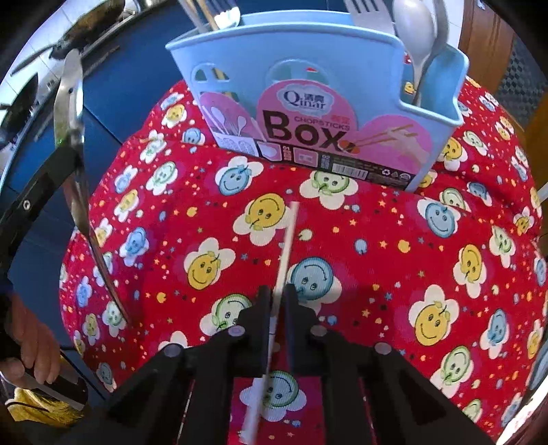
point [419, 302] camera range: 0.104 metres.
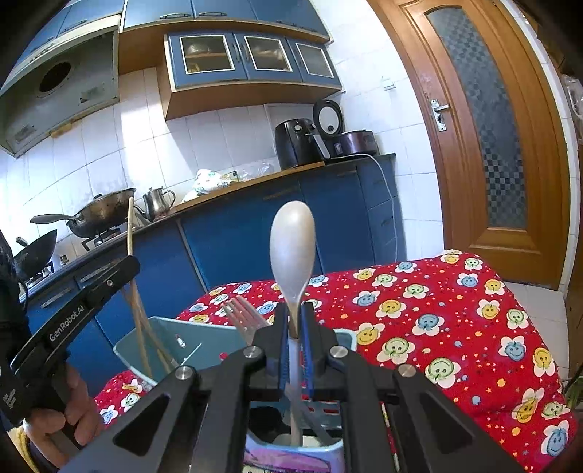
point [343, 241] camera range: 1.009 metres.
